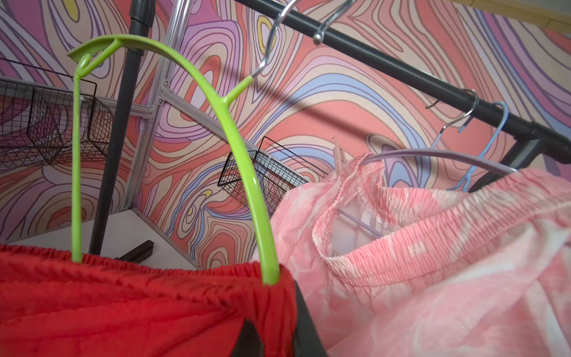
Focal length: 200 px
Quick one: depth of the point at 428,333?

0.13m

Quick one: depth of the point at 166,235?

0.80m

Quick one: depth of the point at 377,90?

0.51m

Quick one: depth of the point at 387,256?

0.20m

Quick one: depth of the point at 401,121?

0.50m

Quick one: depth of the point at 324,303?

0.28m

